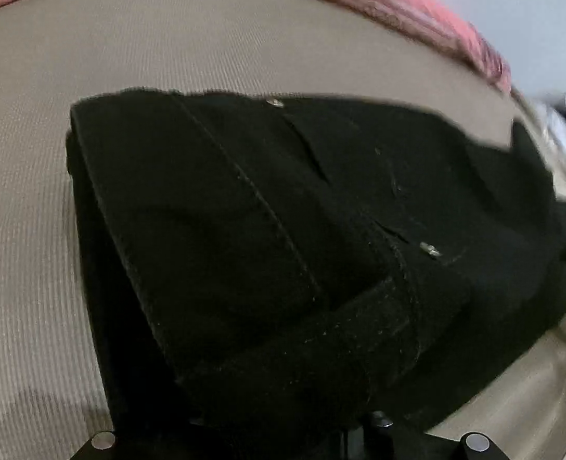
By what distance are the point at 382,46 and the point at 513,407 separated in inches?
17.82

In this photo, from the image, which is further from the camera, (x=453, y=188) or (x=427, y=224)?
(x=453, y=188)

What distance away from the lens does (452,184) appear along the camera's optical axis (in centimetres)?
22.6

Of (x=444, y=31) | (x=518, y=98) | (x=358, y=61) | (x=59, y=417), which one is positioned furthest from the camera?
(x=518, y=98)

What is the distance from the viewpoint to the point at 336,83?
282mm

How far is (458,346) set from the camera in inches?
6.13

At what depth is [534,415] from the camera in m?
0.185

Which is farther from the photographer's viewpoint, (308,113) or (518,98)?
(518,98)

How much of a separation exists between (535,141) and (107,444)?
85.8 centimetres

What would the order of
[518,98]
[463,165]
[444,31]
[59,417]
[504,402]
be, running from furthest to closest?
[518,98] > [444,31] > [463,165] > [504,402] > [59,417]

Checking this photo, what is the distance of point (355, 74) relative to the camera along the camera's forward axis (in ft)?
1.006

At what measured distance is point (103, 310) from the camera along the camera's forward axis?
0.355 feet

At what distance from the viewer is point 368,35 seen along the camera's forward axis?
384 mm

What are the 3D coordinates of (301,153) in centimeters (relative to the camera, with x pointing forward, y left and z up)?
(16.6, -1.0, 4.0)

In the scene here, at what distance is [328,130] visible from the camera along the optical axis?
0.605 ft

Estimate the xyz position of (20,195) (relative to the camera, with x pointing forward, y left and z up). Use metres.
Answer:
(0.136, 0.148, 0.026)

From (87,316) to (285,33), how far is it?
318 mm

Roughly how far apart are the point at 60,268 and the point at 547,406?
40.4cm

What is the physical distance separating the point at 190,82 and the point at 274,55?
0.315ft

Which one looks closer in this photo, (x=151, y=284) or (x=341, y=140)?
(x=151, y=284)

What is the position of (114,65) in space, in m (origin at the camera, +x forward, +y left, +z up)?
(0.201, 0.129, 0.132)

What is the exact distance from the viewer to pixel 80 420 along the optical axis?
0.337ft

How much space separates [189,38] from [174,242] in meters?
0.243
